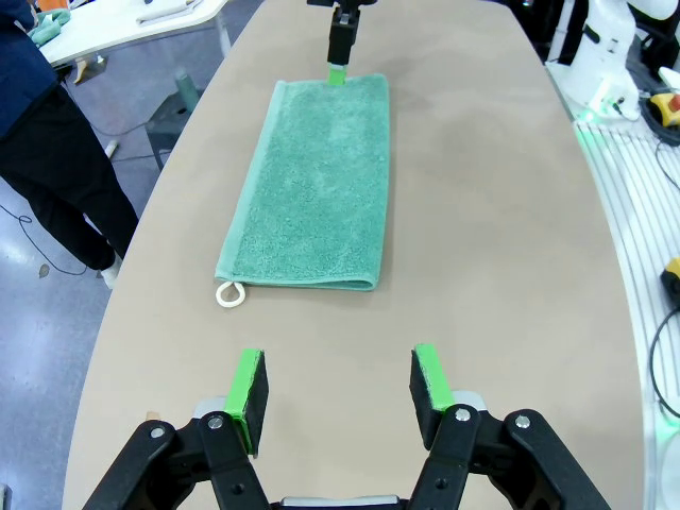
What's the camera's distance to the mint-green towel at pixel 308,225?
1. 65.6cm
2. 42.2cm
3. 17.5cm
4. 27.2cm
2. 42.2cm
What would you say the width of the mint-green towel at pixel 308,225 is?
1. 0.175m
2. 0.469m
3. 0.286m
1. 0.175m
